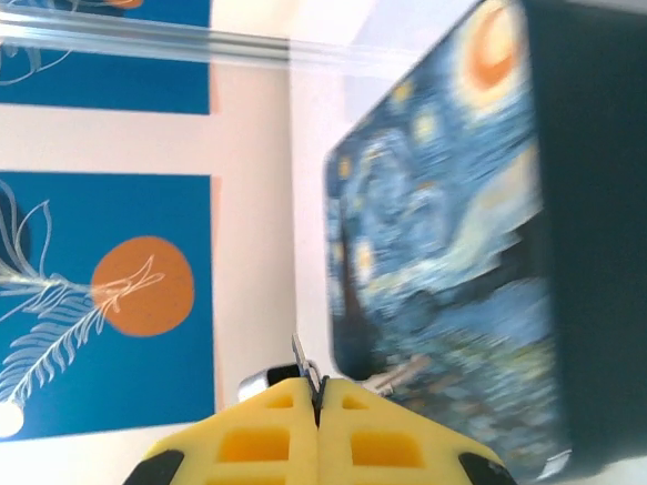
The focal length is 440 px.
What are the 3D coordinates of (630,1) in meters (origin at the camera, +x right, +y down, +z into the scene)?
(0.111, -0.087, 0.159)

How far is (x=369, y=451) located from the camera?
0.071 metres

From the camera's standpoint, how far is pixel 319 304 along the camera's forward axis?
1.851ft

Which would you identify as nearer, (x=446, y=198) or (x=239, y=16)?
(x=446, y=198)

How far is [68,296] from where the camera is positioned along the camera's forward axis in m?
0.673

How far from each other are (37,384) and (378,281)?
2.246ft

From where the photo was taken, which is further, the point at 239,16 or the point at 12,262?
the point at 239,16

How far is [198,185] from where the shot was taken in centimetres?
74.5

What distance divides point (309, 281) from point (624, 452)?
0.521m

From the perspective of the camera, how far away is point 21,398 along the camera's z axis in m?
0.643

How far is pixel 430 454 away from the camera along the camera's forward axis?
63mm

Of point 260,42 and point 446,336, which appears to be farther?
point 260,42

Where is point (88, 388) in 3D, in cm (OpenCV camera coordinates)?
(-37.0, 23.0, 66.8)

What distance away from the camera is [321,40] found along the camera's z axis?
551 mm

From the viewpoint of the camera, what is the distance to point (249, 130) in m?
0.779

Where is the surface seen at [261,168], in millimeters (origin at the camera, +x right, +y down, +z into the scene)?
(-111, -133, 778)

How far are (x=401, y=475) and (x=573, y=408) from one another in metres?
0.056

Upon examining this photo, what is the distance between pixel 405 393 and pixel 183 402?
632 mm

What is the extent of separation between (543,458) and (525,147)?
73 millimetres

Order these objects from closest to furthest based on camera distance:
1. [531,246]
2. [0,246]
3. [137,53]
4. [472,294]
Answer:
[531,246] < [472,294] < [0,246] < [137,53]

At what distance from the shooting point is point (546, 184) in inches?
3.90

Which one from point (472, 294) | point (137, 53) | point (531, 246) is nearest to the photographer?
point (531, 246)

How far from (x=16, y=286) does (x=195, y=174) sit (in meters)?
0.329
